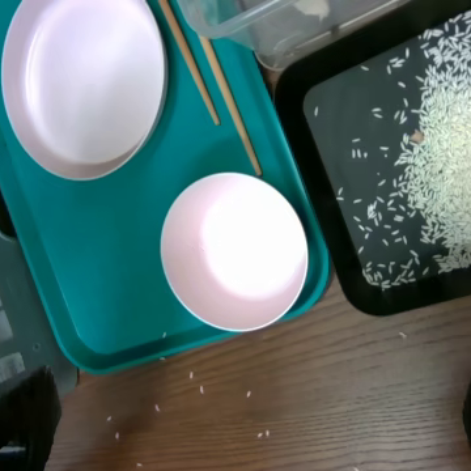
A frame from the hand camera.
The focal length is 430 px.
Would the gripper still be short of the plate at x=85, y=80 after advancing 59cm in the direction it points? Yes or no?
No
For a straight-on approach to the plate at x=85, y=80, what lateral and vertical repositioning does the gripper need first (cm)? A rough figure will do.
16cm left / 4cm up
